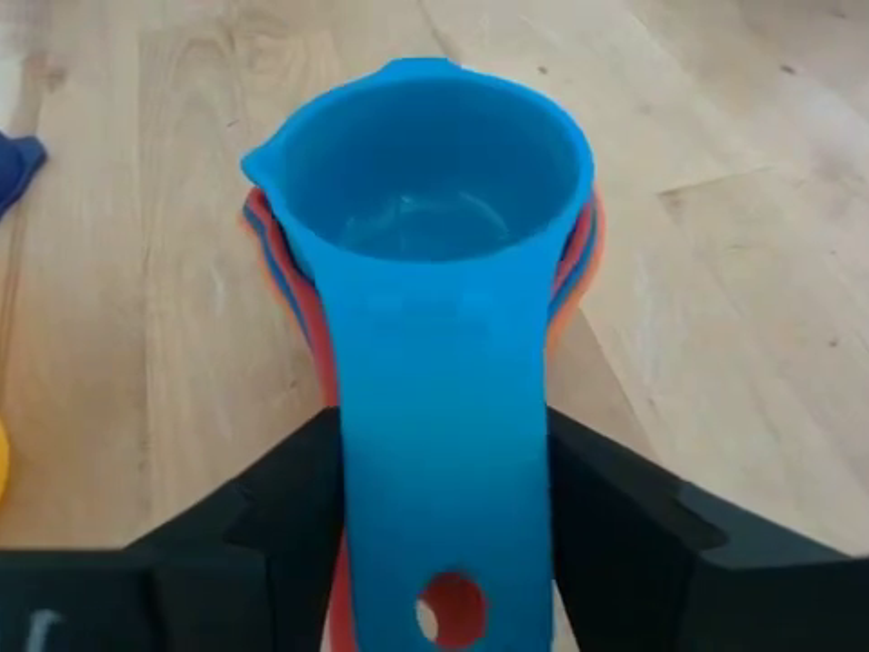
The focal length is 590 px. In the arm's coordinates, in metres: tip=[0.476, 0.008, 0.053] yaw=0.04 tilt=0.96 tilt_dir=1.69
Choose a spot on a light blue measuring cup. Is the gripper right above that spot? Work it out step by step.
Light blue measuring cup: at (417, 200)
Spot straight below the gripper: (432, 429)
Offset right in the image ≈ -0.001 m
Offset up in the image ≈ 0.059 m
Image right, in the arm's axes = (cos(yaw), sin(yaw)) = (cos(0.04), sin(0.04)) = (0.999, 0.040)
Image up, in the arm's axes = (-sin(yaw), cos(yaw)) = (-0.040, 0.999)
Move = offset right × image right + offset up × image up = -0.001 × (0.999, 0.040) + 0.059 × (-0.040, 0.999) = (-0.003, 0.059) m
New position = tip + move = (0.476, 0.008) + (-0.003, 0.059) = (0.473, 0.067) m
Length of the move = √((-0.003)² + 0.059²) = 0.059 m
Lined up (within 0.02 m)? 0.059 ≥ 0.02, so no
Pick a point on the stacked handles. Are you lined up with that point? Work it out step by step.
Stacked handles: at (439, 526)
Spot straight below the gripper: (432, 429)
Offset right in the image ≈ 0.000 m
Offset up in the image ≈ -0.022 m
Image right, in the arm's axes = (cos(yaw), sin(yaw)) = (cos(0.04), sin(0.04)) = (0.999, 0.040)
Image up, in the arm's axes = (-sin(yaw), cos(yaw)) = (-0.040, 0.999)
Move = offset right × image right + offset up × image up = 0.000 × (0.999, 0.040) + (-0.022) × (-0.040, 0.999) = (0.001, -0.022) m
New position = tip + move = (0.476, 0.008) + (0.001, -0.022) = (0.477, -0.014) m
Length of the move = √(0.001² + (-0.022)²) = 0.022 m
Lined up (within 0.02 m)? 0.022 ≥ 0.02, so no
